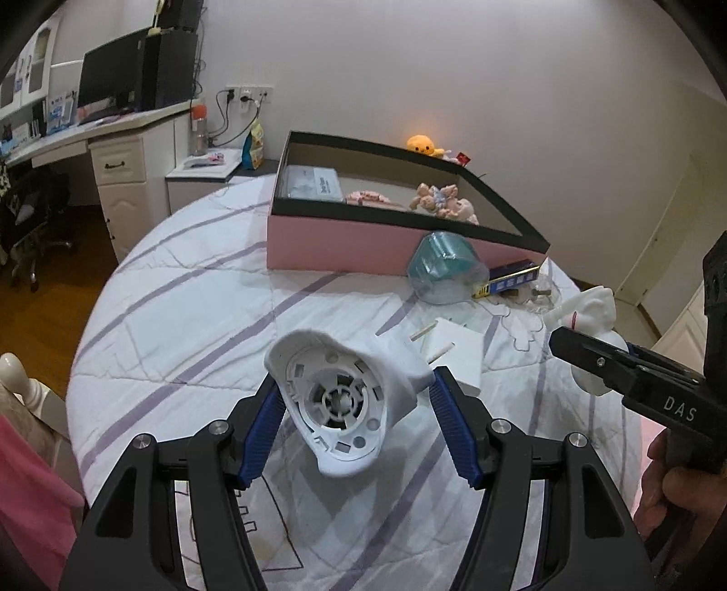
Q1. Let me know how far beyond the spot @ 182,318 the point at 262,222 sits along the viewing direction. Report lengths in cm. Digits only.
A1. 9.8

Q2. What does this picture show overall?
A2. A gripper's dark jaws are around a white plastic part above a table with a striped cloth, with a pink-sided open box and other small items behind it and a desk in the background.

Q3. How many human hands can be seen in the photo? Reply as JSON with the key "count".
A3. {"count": 1}

Q4. Which is farther out, the point at 397,243 or the point at 575,157?
A4. point at 575,157

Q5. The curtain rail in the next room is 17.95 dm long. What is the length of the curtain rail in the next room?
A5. The curtain rail is 17.95 dm long.

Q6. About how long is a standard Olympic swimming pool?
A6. A standard Olympic swimming pool is 50 metres long.

Q7. Find the distance between the white square box @ 455,355 and the camera. Report lengths in cm. Digits only.
A7. 16.0

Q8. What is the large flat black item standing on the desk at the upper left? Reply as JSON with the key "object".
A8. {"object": "computer monitor"}

Q9. i need the depth for the spot @ 346,405
Report lengths in cm. Digits only.
A9. 10.4

